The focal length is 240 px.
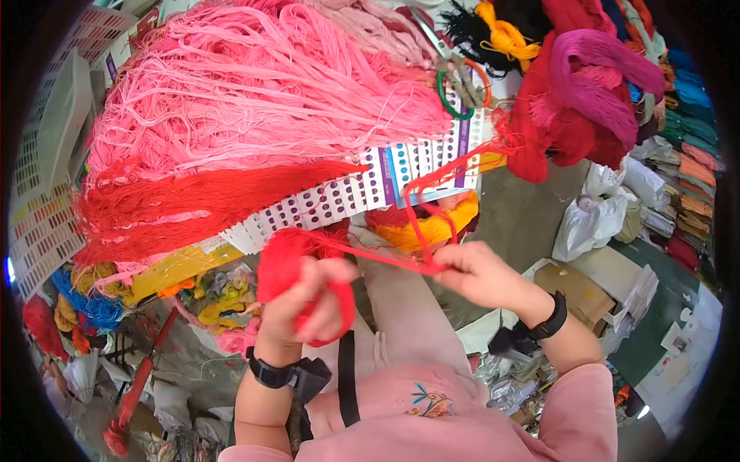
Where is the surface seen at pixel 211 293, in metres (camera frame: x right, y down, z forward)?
(-0.737, 0.286, 0.892)

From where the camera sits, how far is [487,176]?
1.07m

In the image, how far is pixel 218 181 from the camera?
0.891ft

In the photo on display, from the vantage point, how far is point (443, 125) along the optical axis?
34.1 cm

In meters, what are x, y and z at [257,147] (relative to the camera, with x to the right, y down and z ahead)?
(-0.149, -0.110, 0.274)

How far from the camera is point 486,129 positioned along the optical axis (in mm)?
375

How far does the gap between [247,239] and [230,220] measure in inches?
1.79

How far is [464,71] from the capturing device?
12.20 inches

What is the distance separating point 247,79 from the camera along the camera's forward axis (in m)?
0.22

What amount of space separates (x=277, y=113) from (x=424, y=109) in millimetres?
208

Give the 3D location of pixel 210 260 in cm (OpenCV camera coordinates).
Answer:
(-29.8, 5.4, 36.9)

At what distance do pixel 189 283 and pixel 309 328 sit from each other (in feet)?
2.55

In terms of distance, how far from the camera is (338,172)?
1.126 ft

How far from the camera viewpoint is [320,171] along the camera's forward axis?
1.085 ft

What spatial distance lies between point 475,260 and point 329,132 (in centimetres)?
23.8

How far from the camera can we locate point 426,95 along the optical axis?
306mm

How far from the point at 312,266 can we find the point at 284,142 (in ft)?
0.62

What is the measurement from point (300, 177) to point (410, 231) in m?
0.49
